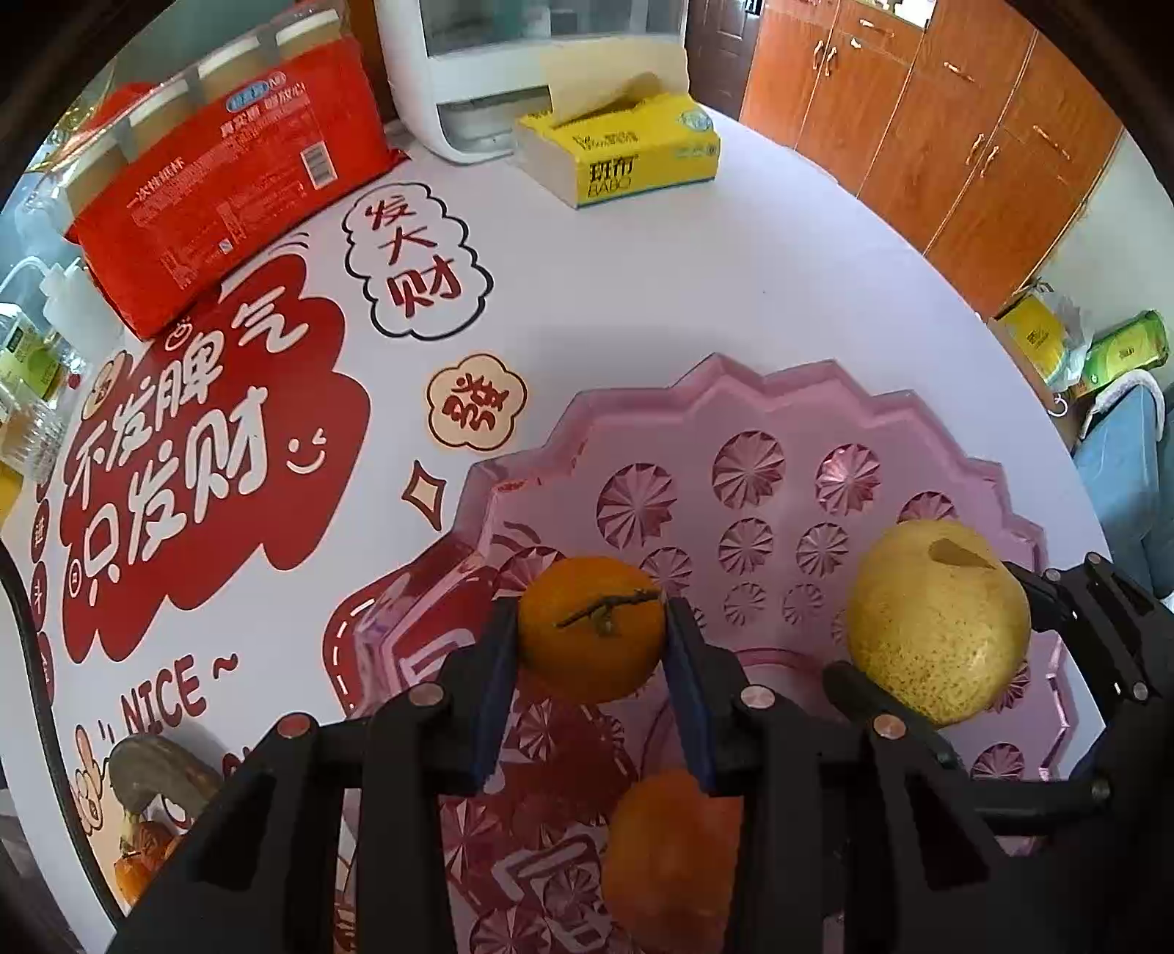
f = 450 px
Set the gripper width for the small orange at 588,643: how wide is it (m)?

0.034 m

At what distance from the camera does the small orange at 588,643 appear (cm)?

9.7 cm

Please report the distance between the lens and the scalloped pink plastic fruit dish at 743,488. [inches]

6.0 in

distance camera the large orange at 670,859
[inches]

3.6 in

